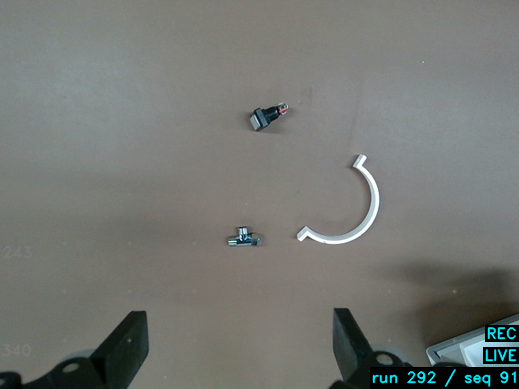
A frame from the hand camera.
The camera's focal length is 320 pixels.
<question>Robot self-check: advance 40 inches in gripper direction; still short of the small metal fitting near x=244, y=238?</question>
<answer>no</answer>
